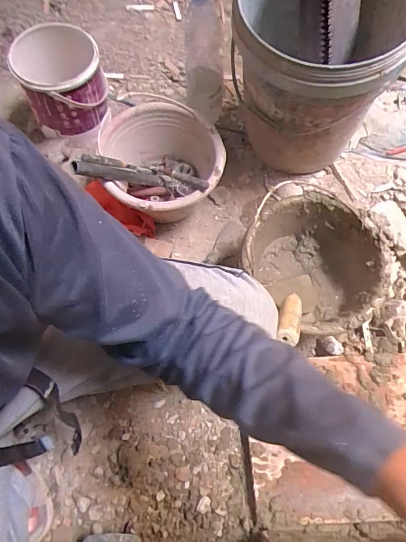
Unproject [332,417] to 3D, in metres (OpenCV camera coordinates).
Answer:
(0.079, 0.089, 0.234)

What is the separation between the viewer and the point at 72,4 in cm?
112.1

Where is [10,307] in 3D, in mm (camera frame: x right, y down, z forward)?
(-118, 23, 233)

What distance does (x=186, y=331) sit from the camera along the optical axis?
0.327 m

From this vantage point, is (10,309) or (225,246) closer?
(10,309)

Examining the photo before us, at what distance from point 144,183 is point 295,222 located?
1.068 ft

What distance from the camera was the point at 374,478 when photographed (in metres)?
0.211

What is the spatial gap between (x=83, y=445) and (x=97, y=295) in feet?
1.728

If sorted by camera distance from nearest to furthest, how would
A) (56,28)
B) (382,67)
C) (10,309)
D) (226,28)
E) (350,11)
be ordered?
(10,309) → (382,67) → (350,11) → (56,28) → (226,28)

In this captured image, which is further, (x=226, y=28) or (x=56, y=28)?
(x=226, y=28)

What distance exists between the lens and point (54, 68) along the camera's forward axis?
2.958 feet

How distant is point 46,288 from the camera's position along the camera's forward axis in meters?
0.250

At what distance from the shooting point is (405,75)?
106.1cm

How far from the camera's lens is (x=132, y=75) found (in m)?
1.065

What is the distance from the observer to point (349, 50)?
2.511 feet

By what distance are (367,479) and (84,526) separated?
59.0cm

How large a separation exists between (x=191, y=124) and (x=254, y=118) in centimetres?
13.7

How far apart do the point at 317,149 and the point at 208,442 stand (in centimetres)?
63.0

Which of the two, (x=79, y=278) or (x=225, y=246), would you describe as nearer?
(x=79, y=278)

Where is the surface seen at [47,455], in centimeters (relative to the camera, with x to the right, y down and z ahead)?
(-27.1, 32.1, 66.8)

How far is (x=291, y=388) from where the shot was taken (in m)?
0.258

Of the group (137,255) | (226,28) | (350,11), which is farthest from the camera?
(226,28)

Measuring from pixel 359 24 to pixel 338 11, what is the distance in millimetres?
63
